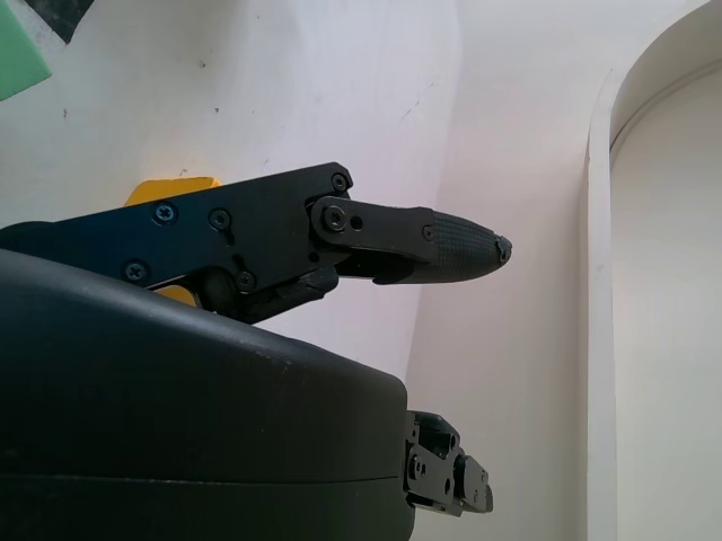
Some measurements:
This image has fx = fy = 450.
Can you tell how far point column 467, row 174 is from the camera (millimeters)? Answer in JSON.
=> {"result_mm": 1049}
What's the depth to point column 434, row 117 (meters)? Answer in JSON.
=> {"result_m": 0.731}
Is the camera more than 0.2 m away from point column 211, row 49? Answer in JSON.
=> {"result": true}
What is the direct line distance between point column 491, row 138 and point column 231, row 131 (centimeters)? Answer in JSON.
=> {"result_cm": 92.1}
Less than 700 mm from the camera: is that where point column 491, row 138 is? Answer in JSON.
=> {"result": false}
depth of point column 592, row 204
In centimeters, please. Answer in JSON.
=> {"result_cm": 74.2}
